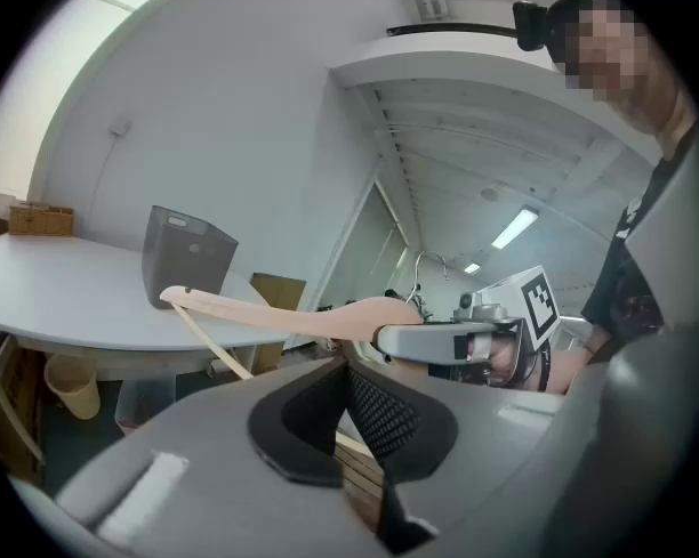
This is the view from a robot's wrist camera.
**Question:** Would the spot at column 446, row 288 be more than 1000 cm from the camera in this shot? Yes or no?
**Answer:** No

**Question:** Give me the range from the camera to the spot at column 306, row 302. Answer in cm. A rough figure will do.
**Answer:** The spot at column 306, row 302 has a depth from the camera of 200 cm.

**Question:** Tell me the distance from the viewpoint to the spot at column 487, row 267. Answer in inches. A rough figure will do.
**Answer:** The distance from the camera to the spot at column 487, row 267 is 160 in.

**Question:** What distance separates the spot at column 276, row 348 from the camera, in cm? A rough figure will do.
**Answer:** From the lens, the spot at column 276, row 348 is about 174 cm away.

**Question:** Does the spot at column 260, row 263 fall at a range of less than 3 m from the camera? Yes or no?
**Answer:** Yes

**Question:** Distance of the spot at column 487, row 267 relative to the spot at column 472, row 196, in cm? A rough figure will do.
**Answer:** A straight line from the spot at column 472, row 196 to the spot at column 487, row 267 would be 296 cm long.

